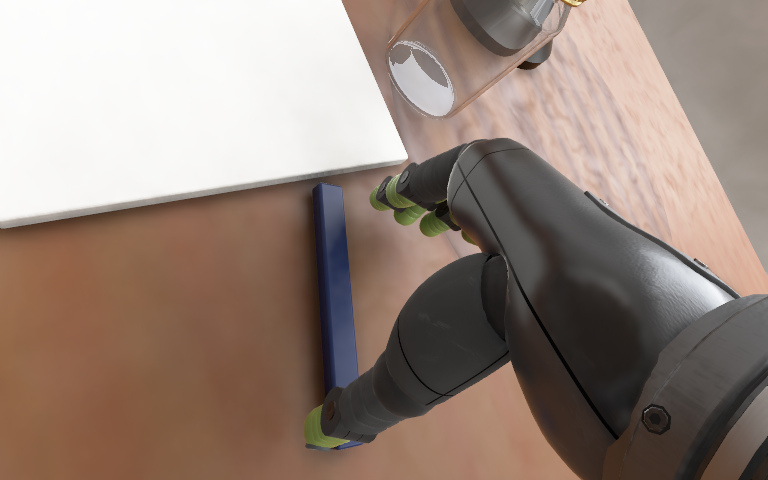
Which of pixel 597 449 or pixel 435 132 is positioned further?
pixel 435 132

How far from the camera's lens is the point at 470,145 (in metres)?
0.136

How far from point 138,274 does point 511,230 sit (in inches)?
5.71

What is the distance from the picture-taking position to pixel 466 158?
0.433ft

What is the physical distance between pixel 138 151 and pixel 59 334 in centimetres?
7.5

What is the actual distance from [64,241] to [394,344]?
13.1 centimetres

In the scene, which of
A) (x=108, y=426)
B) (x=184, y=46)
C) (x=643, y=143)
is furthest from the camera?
(x=643, y=143)

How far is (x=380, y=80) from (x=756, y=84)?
164.25 inches

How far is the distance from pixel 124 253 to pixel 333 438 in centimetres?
10.9

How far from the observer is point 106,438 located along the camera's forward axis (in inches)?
5.54

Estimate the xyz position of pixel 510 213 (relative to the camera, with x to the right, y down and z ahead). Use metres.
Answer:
(0.032, -0.007, 0.101)

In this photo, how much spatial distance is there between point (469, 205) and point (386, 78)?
0.663 ft

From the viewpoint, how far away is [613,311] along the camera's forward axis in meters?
0.071

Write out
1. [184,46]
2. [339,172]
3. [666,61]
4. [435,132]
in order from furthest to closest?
[666,61] → [435,132] → [339,172] → [184,46]

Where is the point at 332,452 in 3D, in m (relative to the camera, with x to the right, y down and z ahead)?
(-0.023, 0.096, 0.184)

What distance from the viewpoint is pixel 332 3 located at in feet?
0.874

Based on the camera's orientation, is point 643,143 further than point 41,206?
Yes

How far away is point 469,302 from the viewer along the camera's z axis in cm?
9.7

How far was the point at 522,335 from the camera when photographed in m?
0.082

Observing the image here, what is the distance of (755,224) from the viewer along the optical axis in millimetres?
3311

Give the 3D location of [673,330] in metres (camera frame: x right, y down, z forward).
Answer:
(0.048, 0.015, 0.067)

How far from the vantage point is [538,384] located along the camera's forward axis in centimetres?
7.9

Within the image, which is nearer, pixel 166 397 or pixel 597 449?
pixel 597 449
